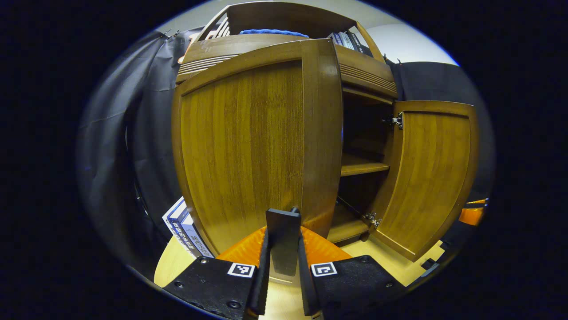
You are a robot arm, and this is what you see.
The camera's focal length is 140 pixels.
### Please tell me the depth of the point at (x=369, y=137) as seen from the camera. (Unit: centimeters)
40.8 cm.

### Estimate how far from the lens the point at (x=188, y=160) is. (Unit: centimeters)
18.7 cm.

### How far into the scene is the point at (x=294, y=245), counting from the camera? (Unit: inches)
4.4 in.

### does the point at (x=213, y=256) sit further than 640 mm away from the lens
No.

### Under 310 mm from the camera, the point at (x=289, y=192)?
Yes.

